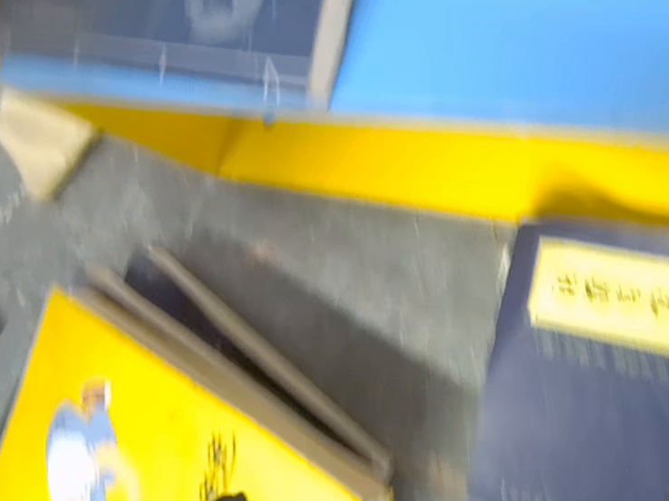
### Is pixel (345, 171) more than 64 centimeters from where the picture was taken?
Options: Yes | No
No

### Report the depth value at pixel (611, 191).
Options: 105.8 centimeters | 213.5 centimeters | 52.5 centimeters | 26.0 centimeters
26.0 centimeters

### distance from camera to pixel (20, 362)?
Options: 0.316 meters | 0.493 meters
0.493 meters

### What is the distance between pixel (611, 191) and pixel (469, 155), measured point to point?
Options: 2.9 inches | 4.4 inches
2.9 inches

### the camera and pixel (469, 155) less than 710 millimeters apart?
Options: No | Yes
Yes

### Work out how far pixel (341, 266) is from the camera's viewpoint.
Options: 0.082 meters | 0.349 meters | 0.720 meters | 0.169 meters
0.349 meters

